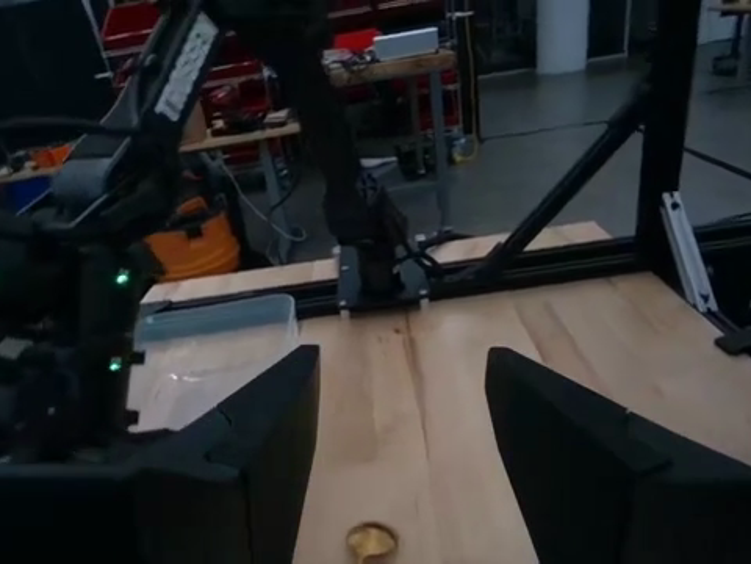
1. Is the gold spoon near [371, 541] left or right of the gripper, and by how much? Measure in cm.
0.7 left
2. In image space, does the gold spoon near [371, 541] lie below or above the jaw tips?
below
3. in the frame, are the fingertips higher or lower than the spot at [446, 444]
higher
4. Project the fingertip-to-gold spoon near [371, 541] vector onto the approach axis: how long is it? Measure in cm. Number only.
19.6
